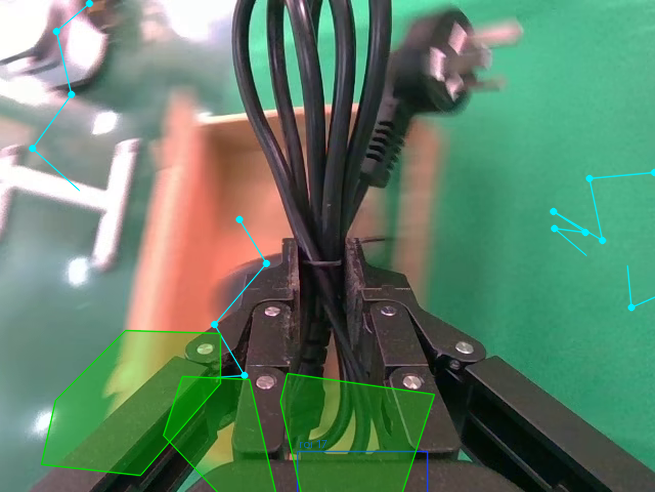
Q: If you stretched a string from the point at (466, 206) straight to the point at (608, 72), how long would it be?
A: Looks like 4.3 in.
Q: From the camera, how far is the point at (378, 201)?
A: 12.8 in or so.
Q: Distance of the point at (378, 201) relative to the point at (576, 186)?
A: About 4.8 in, straight-line.
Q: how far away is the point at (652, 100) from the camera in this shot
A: Maybe 10.3 in.
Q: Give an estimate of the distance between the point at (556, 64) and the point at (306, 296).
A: 9.4 in or so.
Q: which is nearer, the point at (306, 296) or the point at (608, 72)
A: The point at (306, 296) is in front.
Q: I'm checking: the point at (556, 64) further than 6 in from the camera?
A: Yes.
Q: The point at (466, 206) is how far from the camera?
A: It's roughly 11.8 in from the lens.
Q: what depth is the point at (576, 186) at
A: Somewhere near 10.7 in.
